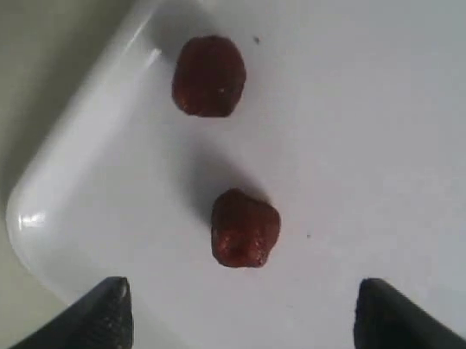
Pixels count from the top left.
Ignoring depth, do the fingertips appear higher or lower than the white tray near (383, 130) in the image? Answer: Lower.
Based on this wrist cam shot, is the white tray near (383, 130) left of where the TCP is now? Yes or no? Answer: No.
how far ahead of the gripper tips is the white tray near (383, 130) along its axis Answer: 4.7 cm.
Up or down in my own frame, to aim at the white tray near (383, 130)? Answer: Up.
